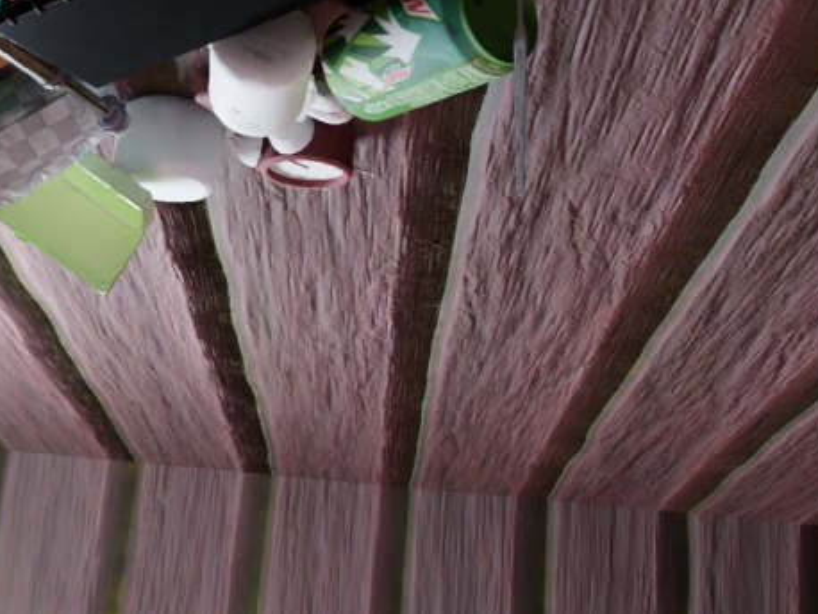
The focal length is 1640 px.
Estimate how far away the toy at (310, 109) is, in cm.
132.9
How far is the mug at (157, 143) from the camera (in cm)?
141.9
